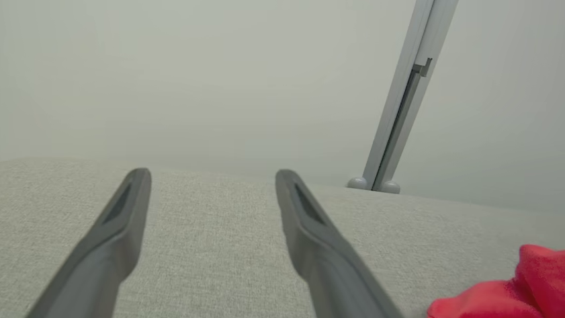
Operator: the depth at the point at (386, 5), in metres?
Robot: I'd estimate 0.61m.
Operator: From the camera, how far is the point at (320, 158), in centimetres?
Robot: That's 73cm.
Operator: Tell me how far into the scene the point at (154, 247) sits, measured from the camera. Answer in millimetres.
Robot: Somewhere near 272mm.
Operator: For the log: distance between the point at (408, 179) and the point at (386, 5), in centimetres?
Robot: ~37cm
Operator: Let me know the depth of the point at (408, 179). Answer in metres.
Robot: I'd estimate 0.77m.
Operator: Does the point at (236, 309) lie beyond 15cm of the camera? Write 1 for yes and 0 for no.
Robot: 1
